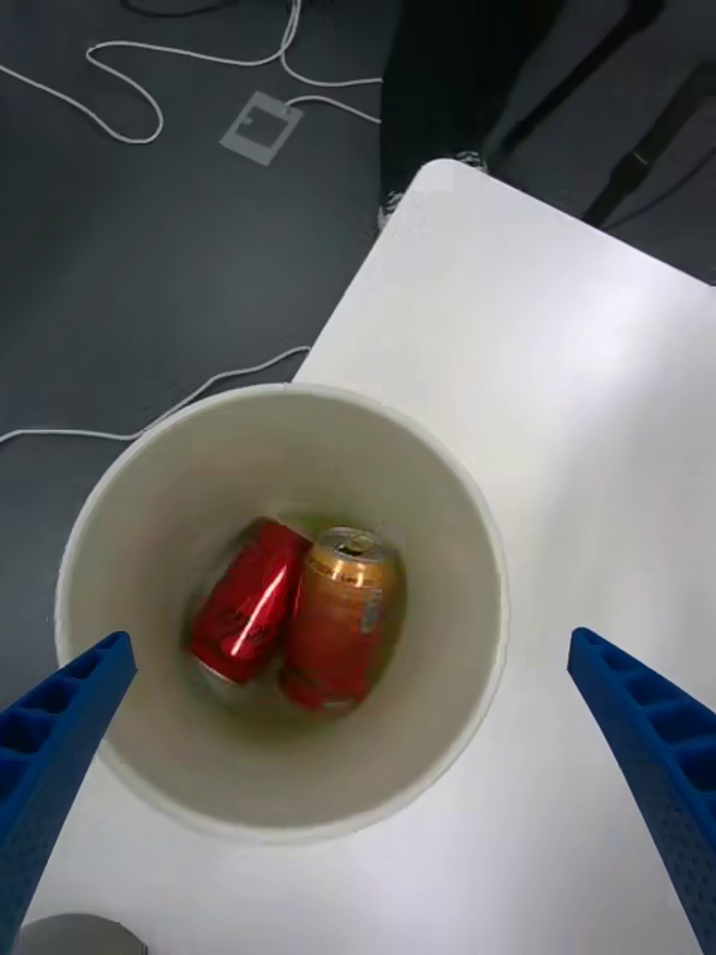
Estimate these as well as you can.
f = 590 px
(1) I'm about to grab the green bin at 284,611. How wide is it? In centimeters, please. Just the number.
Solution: 20.3
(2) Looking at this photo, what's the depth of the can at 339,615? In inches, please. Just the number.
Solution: 15.3
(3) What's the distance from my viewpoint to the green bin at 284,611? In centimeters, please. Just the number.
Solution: 42.2
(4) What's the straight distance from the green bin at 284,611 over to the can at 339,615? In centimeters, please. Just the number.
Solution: 5.2
